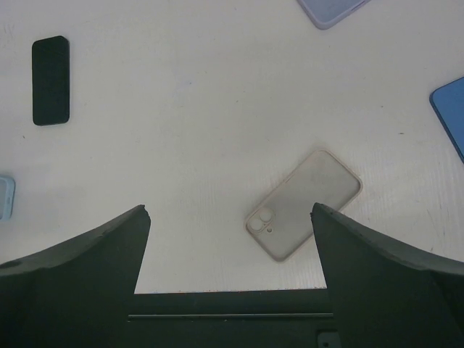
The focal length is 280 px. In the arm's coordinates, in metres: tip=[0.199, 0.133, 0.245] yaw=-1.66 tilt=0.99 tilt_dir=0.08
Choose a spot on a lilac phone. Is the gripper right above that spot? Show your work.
Lilac phone: pixel (326, 14)
Spot straight below the gripper: (276, 206)
Gap right in the picture: about 0.071 m
Gap up in the picture: about 0.251 m
Picture right, in the arm's axes = (cos(yaw), sin(yaw)) = (cos(-1.66), sin(-1.66)) = (-0.089, -0.996)
Picture up, in the arm's axes = (-sin(yaw), cos(yaw)) = (0.996, -0.089)
Move = gap right * picture right + gap up * picture up = 0.071 * (-0.089, -0.996) + 0.251 * (0.996, -0.089) = (0.244, -0.093) m
Target = tip + move = (0.199, 0.133) + (0.244, -0.093) = (0.443, 0.040) m
Distance to move = sqrt(0.244^2 + (-0.093)^2) = 0.261 m
Lined up (within 0.02 m)? 0.261 >= 0.02, so no
